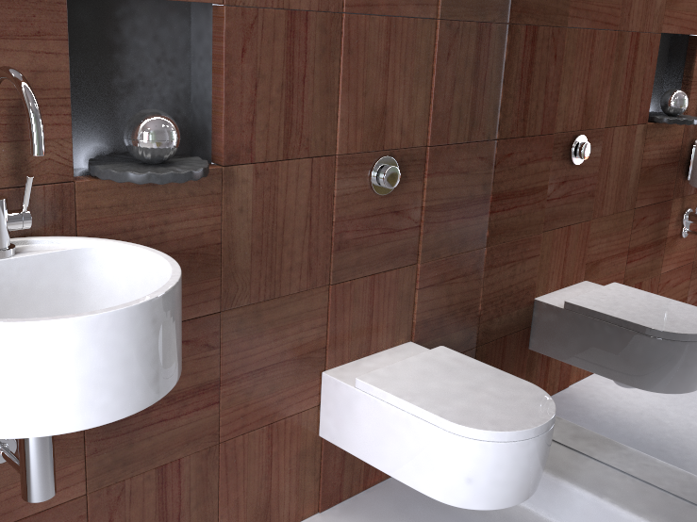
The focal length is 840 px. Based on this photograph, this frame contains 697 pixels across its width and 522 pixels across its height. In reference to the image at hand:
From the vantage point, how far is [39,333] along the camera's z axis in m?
1.11

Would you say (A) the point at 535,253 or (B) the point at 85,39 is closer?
(B) the point at 85,39

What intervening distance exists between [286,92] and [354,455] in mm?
886

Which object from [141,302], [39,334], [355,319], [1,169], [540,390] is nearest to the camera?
[39,334]

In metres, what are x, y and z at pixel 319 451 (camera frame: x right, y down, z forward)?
(-0.07, 0.49, 2.16)

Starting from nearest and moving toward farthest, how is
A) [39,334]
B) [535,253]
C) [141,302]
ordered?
[39,334], [141,302], [535,253]

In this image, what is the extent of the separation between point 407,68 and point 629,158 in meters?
0.60

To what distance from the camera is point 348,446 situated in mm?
2057

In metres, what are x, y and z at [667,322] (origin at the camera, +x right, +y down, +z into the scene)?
(0.80, 0.16, 2.06)

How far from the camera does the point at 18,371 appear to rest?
112 centimetres

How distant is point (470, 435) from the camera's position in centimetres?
179

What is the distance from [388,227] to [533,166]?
47cm

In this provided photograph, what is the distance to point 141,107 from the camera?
1699 mm

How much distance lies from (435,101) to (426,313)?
586 millimetres

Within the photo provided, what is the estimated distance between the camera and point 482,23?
217 centimetres

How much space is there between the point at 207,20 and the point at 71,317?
0.80m

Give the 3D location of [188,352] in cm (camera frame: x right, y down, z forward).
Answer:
(-34, 19, 179)

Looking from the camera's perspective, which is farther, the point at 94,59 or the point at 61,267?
the point at 94,59

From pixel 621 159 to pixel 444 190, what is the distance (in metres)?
0.46

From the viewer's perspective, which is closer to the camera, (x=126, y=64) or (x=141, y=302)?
(x=141, y=302)

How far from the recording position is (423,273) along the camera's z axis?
7.41 feet

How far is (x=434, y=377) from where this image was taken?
2025mm

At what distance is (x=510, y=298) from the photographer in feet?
7.88
